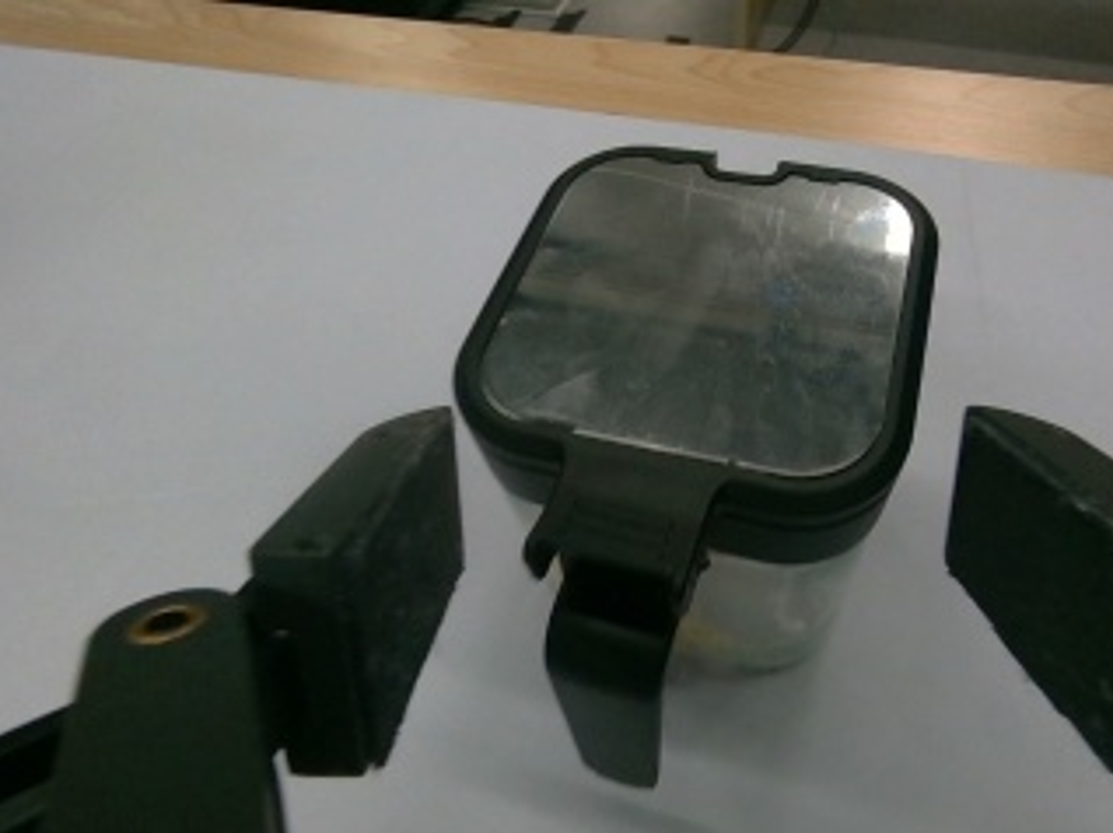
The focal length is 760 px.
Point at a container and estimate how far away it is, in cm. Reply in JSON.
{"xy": [701, 400], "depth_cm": 11.2}
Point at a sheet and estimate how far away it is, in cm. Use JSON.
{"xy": [120, 264], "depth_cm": 27.3}
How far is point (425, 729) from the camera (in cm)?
17.4
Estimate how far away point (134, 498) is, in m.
0.22
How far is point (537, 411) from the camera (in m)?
0.11
